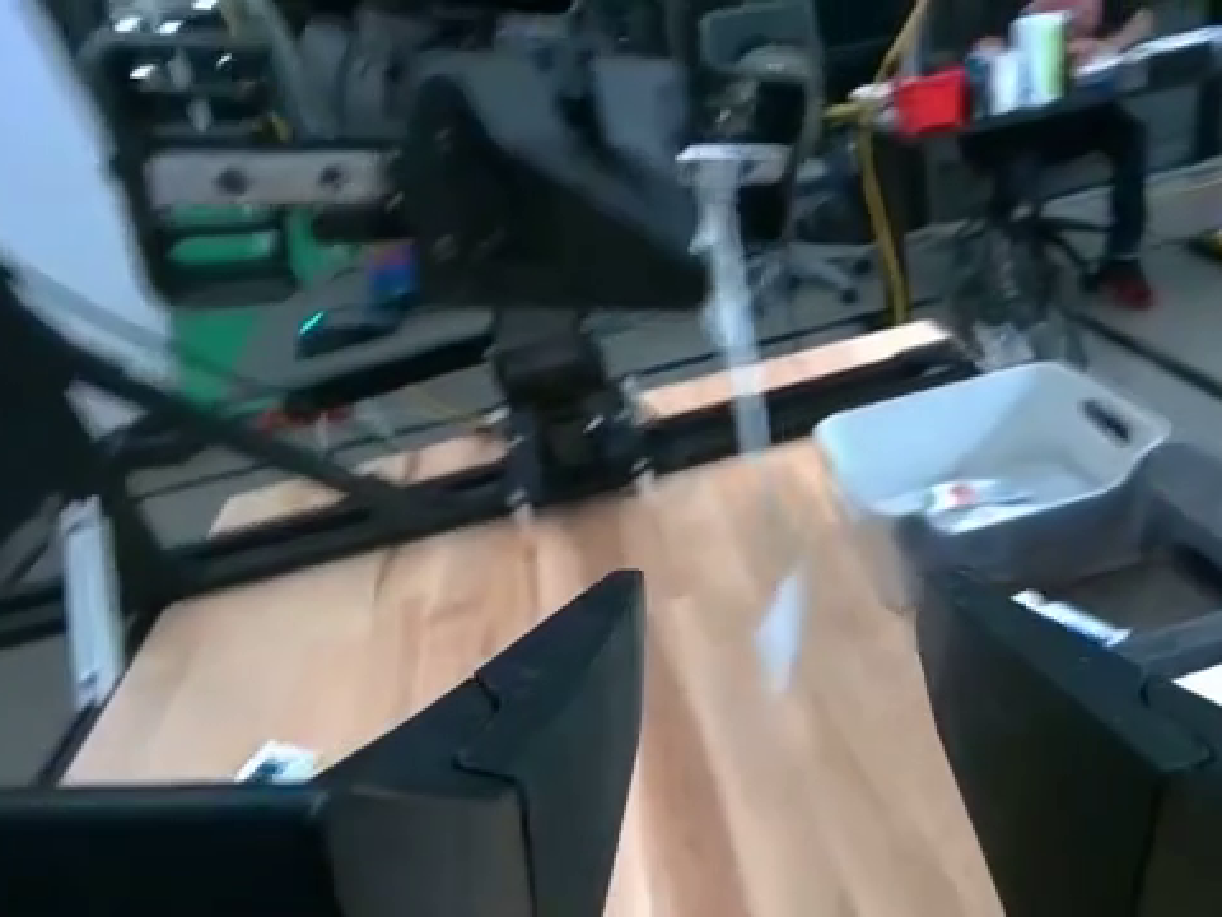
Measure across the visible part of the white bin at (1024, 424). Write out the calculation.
True size ≈ 20.7 cm
Edge pixels: (851, 517), (1149, 411)
Size in the image = √((1149 − 851)² + (517 − 411)²) = 316 px
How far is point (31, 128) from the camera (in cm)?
285.2
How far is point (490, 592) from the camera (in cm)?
62.5
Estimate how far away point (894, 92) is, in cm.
230.1
